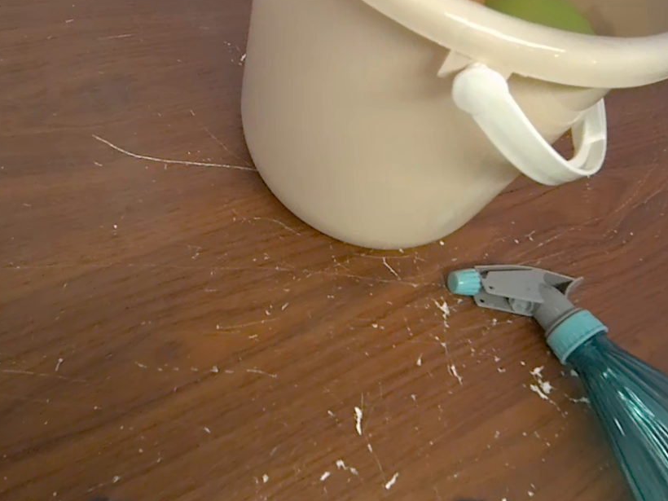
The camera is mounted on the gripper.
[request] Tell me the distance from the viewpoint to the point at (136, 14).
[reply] 37.6 centimeters
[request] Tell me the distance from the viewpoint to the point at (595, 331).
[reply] 33.8 centimeters
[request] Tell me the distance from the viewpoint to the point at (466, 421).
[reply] 32.3 centimeters
